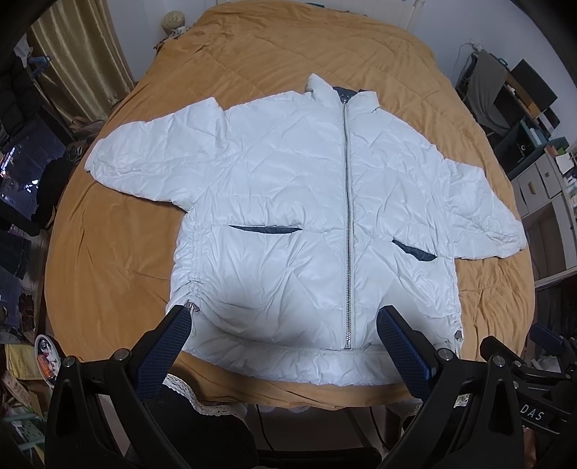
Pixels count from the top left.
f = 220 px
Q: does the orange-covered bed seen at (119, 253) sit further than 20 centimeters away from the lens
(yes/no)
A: yes
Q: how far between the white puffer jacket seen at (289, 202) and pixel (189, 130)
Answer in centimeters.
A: approximately 31.3 centimeters
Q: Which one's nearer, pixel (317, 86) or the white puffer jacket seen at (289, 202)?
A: the white puffer jacket seen at (289, 202)
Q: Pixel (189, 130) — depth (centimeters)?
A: approximately 46.0 centimeters
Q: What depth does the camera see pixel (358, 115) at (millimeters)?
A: approximately 516 millimeters
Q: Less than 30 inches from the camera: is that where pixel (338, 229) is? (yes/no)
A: yes
